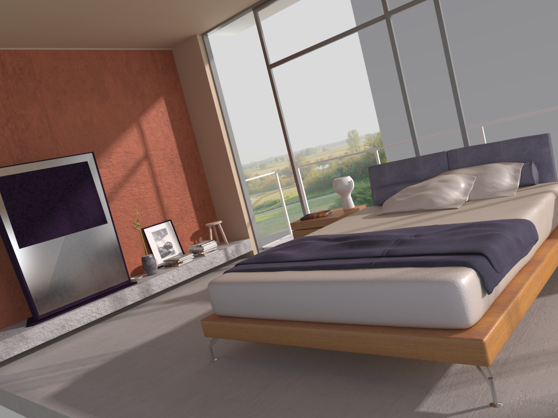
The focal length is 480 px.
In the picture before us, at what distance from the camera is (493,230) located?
2650 mm

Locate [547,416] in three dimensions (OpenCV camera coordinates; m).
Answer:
(1.08, 0.84, 1.95)

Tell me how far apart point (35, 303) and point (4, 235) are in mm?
729

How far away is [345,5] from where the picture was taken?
2390 centimetres

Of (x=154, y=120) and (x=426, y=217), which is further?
(x=154, y=120)

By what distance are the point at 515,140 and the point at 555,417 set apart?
8.69 feet

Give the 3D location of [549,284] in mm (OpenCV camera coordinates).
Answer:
(1823, 510, 3264)

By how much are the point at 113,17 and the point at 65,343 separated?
3.44 m

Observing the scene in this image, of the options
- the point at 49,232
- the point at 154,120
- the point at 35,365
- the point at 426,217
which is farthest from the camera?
the point at 154,120

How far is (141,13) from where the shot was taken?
17.3 feet

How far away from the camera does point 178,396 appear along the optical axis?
2.98 m

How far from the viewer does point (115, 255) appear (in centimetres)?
544

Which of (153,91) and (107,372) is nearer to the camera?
(107,372)

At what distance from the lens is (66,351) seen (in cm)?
453

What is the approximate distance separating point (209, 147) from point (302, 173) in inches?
683

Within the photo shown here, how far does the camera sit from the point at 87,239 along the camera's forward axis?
17.2 ft

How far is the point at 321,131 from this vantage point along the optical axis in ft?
79.1

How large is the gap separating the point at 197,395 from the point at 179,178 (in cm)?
425

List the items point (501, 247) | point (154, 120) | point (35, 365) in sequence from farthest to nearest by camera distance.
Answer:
point (154, 120), point (35, 365), point (501, 247)

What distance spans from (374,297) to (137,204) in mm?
4500

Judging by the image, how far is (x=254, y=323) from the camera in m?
3.03

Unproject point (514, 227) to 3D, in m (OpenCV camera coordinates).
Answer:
(1.31, 0.10, 2.69)

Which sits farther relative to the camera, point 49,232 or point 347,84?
point 347,84
